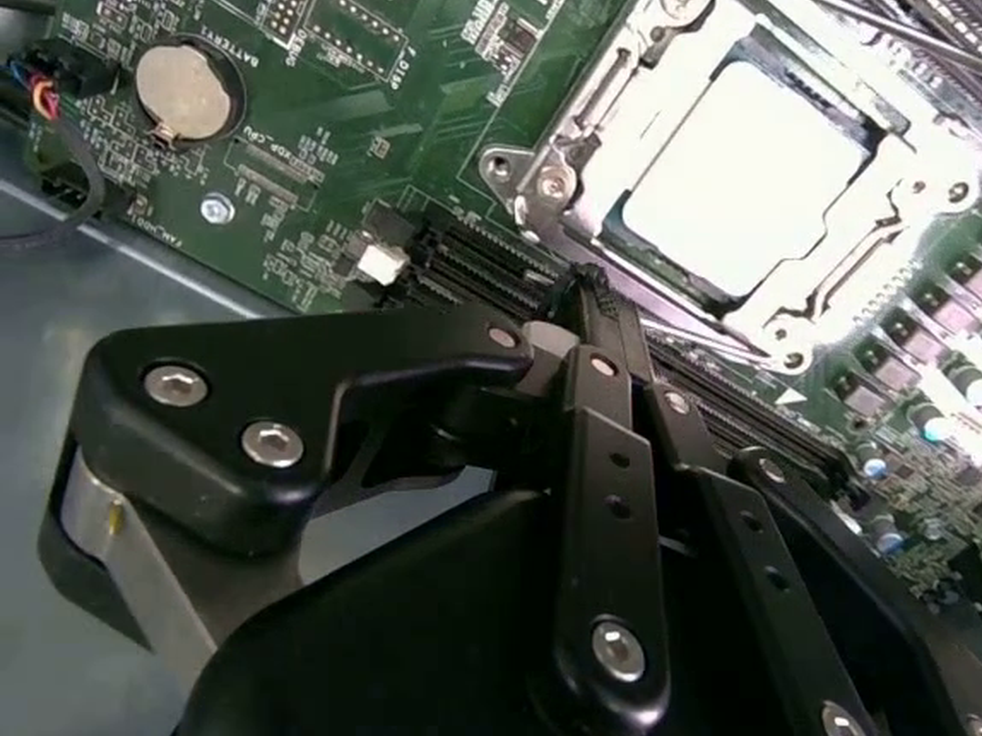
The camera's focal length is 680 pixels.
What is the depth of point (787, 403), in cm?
19.5
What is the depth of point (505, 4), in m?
0.14
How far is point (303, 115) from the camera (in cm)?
15.5
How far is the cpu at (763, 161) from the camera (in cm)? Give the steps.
Physical size ≈ 4.5 cm
Edge pixels: (684, 270), (808, 102)
Apparent size = √((808 - 684)² + (270 - 102)²) = 209 px
Distance from the camera = focal length × physical size / apparent size = 680 × 4.5 / 209 = 14.6 cm
